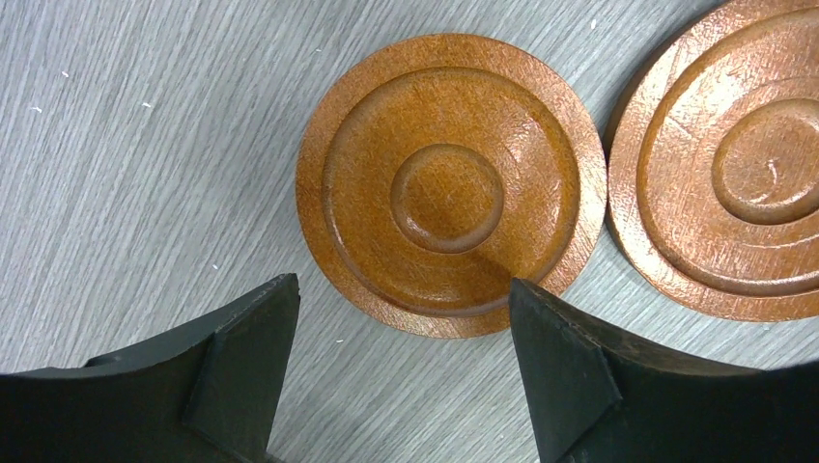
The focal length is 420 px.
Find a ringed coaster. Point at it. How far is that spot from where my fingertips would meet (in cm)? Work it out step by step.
Where the fingertips would meet: at (402, 284), depth ~ 14.9 cm
Ringed coaster: at (450, 169), depth ~ 15.0 cm
Ahead = object depth - fingertip depth = 15.0 - 14.9 = 0.1 cm
Right of the fingertips ~ 1.7 cm
Down from the fingertips ~ -4.1 cm
Straight-line distance = sqrt(ahead**2 + right**2 + down**2) = sqrt(0.1**2 + 1.7**2 + (-4.1)**2) = 4.4 cm
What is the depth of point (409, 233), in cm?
15.6
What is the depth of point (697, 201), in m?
0.139
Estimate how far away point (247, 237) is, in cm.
17.4
